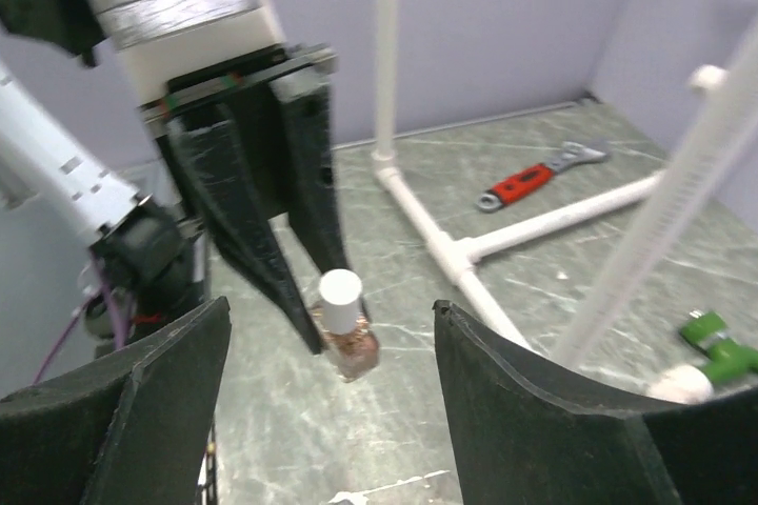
Question: Does sliding the bottle at 336,310 across to the red-handled wrench at 578,153 bring it closer to the camera or take it farther from the camera?
Options: closer | farther
Answer: farther

Question: Taking the red-handled wrench at 578,153 as the reference, is the white cap at 339,283 closer or farther from the camera's point of view?
Options: farther | closer
Answer: closer

Question: Toward which side of the frame must the white cap at 339,283 be moved to get to the red-handled wrench at 578,153? Say left or right.
Options: right | left
Answer: right

Question: To be placed on the red-handled wrench at 578,153, does the white cap at 339,283 have to go down or up in the frame?
Options: up | down
Answer: up

Question: With an aperture of 3 centimetres, is the gripper too narrow for the white cap at 339,283?
Options: No | Yes
Answer: No

Question: When the bottle at 336,310 is moved to the red-handled wrench at 578,153, is the motion up or down in the image?
Options: up | down
Answer: up

Question: Which way, left or right, should the red-handled wrench at 578,153 be dragged across the image to reach the bottle at 336,310?
Options: left | right
Answer: left

